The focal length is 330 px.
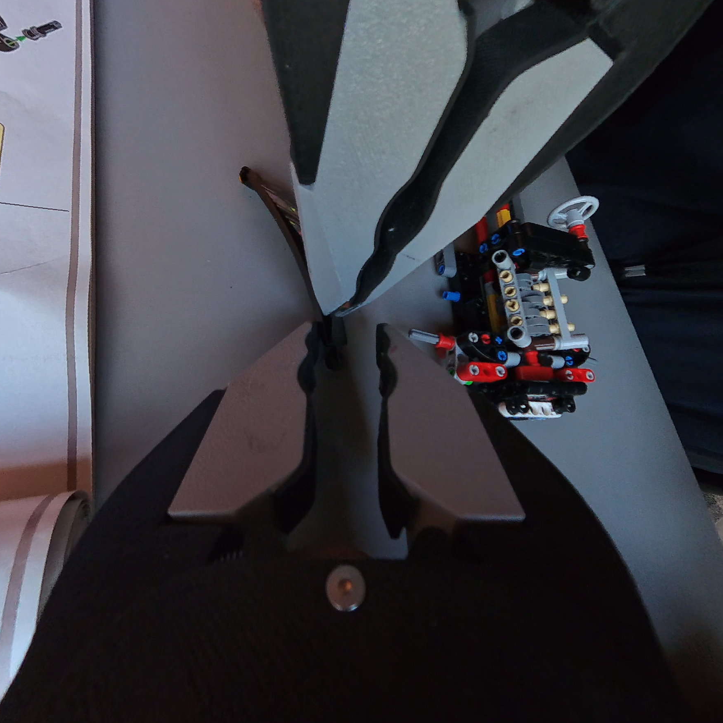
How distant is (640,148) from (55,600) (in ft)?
1.190

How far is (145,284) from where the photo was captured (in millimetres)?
128

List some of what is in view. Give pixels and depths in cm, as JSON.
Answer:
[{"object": "small black pin", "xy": [333, 346], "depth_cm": 15.2}]

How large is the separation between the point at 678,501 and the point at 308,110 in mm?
316

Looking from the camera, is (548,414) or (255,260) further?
(548,414)

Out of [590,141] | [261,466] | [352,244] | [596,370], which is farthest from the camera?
[590,141]

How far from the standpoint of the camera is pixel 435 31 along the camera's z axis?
0.057 m

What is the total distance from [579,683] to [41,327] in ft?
0.515

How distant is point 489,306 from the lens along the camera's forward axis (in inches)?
7.78

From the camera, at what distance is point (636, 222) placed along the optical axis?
251mm

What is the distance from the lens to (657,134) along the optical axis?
0.229 metres

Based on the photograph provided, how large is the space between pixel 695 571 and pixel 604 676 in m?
0.274

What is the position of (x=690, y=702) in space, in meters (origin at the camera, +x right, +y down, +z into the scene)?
(0.181, 0.189, 0.194)

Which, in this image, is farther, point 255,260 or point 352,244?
point 255,260

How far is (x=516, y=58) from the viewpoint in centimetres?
6.6

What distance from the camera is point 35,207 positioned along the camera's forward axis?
0.115 meters

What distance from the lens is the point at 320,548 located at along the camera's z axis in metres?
0.132

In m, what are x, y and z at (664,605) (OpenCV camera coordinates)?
(0.177, 0.143, 0.204)
